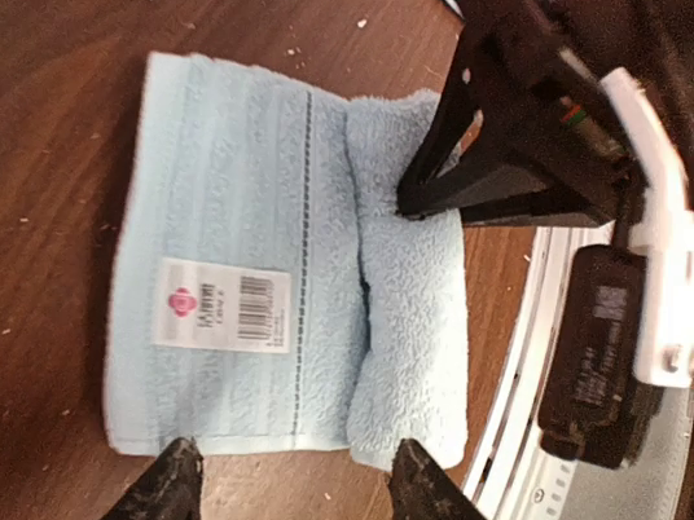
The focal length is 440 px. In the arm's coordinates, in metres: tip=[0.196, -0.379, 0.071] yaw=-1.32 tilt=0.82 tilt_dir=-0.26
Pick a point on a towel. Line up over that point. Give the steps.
Towel: at (246, 346)
Going straight down, the gripper lands at: (218, 425)
Offset right in the picture ≈ 0.008 m
Offset up in the picture ≈ 0.029 m
Picture right, in the arm's axes = (cos(yaw), sin(yaw)) = (cos(-1.32), sin(-1.32)) = (0.248, -0.969)
Picture up, in the arm's axes = (-sin(yaw), cos(yaw)) = (0.969, 0.248)
Move = offset right × picture right + offset up × picture up = 0.008 × (0.248, -0.969) + 0.029 × (0.969, 0.248) = (0.030, -0.001) m
New position = tip + move = (0.196, -0.379) + (0.030, -0.001) = (0.226, -0.380) m
Distance to move = √(0.030² + (-0.001)²) = 0.030 m
Lined up before moving (within 0.02 m)? 0.030 ≥ 0.02, so no
